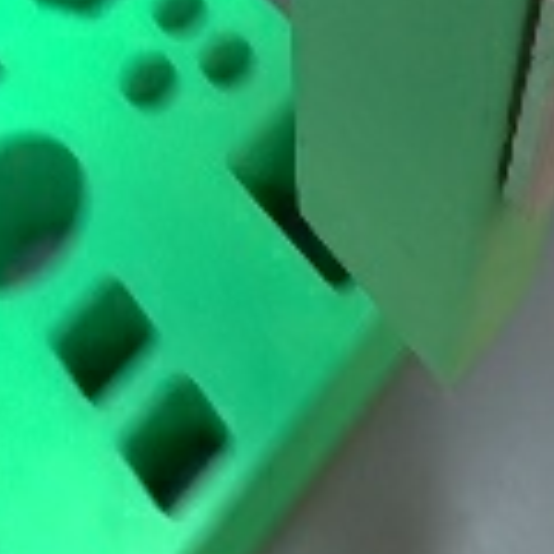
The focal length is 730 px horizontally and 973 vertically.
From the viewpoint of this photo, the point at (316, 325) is 24.7 centimetres away.
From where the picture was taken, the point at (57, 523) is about 22.9 centimetres away.
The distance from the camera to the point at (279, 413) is 23.6 centimetres.
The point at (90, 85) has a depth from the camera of 29.9 centimetres.
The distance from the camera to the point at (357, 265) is 18.6 centimetres.
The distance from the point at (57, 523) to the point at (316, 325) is 9.0 centimetres.
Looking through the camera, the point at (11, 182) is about 30.3 centimetres away.
